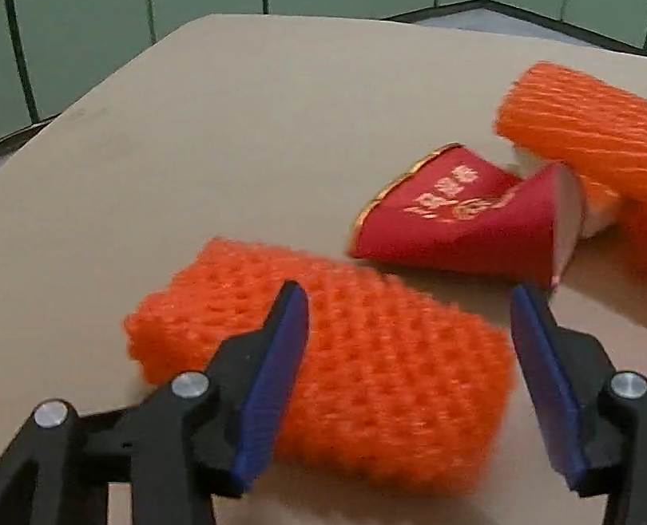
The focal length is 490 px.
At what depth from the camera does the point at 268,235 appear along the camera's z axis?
9.32 inches

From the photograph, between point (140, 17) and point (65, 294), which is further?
point (140, 17)

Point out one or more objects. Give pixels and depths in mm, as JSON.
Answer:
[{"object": "red paper cup", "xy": [472, 222], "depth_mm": 180}, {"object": "table", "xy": [216, 146], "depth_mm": 300}]

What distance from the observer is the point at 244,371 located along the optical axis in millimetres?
93

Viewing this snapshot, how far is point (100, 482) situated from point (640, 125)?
0.23 m

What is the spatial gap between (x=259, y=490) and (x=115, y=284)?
11.8 centimetres

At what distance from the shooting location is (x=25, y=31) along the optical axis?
111.6 cm

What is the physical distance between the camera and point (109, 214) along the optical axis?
0.25 meters

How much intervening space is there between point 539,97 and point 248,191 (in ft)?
0.52

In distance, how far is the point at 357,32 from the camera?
0.44 meters

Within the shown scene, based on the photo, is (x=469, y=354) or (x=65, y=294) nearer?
(x=469, y=354)

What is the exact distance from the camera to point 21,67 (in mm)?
1171

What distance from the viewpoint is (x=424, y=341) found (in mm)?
151

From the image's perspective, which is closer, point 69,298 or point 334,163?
point 69,298

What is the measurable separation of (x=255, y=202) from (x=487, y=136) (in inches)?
6.09

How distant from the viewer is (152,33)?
54.60 inches

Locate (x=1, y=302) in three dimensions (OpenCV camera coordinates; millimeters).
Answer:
(-163, 28, 209)

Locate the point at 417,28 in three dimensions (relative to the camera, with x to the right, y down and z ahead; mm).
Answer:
(90, -235, 449)
